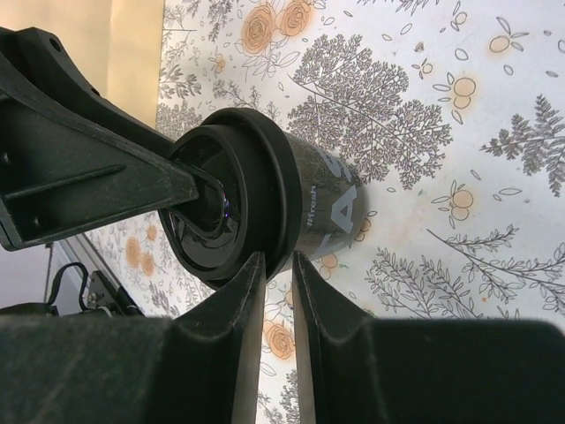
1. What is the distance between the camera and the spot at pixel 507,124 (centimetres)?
17.2 cm
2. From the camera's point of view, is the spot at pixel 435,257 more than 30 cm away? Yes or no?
no
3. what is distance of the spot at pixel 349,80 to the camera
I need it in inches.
9.1 in
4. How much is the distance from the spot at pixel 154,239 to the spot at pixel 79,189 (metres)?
0.253 m
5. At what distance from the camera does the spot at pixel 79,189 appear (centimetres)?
16.1 cm
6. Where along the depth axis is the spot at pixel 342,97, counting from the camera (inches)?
9.2 in
